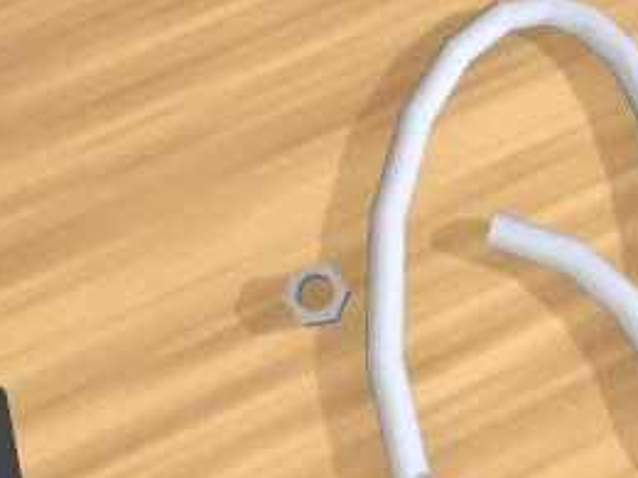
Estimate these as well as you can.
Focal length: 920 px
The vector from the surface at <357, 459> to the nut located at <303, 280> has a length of 3 centimeters.
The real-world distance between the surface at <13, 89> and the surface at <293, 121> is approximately 5 centimeters.
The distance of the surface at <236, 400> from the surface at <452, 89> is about 7 centimeters.
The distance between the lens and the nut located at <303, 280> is 16 centimeters.
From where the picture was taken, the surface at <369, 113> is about 17 centimeters away.
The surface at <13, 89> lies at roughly 17 centimeters from the camera.
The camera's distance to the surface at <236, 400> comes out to 16 centimeters.
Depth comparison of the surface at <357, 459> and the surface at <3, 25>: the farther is the surface at <3, 25>.
